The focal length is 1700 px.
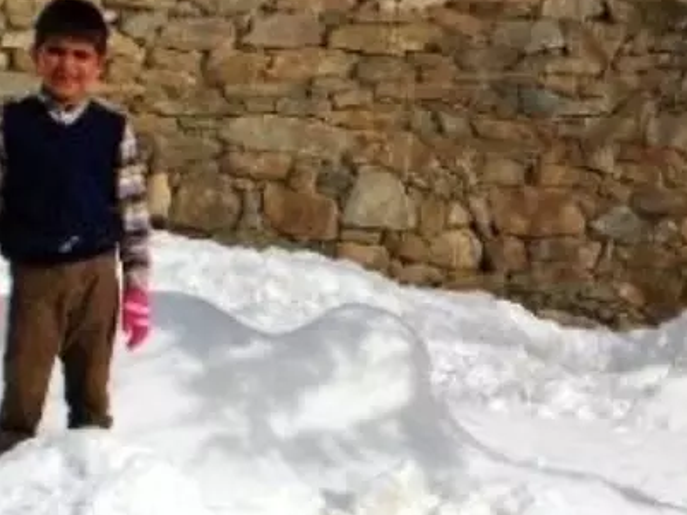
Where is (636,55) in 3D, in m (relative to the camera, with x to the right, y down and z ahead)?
(1.46, -1.01, 8.37)

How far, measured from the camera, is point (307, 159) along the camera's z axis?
8353mm

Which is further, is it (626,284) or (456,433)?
(626,284)

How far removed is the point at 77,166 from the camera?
14.3 feet

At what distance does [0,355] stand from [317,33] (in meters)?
3.44

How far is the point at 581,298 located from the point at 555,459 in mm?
3076

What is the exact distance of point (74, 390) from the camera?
452 centimetres

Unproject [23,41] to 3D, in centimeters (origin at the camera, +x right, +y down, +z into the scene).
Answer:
(-150, -102, 823)

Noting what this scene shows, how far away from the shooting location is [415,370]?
5.11m

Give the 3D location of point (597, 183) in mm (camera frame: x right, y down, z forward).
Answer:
(1268, -369, 8447)

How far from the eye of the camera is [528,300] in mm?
8507

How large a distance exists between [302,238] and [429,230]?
0.62 meters

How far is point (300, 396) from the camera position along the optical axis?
4.82 metres

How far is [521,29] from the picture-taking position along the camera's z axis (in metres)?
8.33

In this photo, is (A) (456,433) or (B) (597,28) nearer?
(A) (456,433)

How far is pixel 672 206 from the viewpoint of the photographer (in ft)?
27.8

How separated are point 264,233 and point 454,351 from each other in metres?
1.34

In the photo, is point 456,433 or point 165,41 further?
point 165,41

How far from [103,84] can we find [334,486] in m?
4.14

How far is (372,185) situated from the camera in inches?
329

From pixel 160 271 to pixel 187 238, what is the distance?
619 mm
